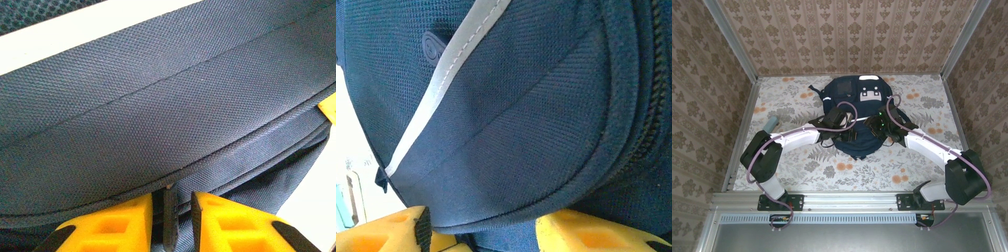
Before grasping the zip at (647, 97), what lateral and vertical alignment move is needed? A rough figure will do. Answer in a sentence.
Pointing the fingers straight at the zip at (647, 97) calls for a shift of 4 centimetres right and 5 centimetres up.

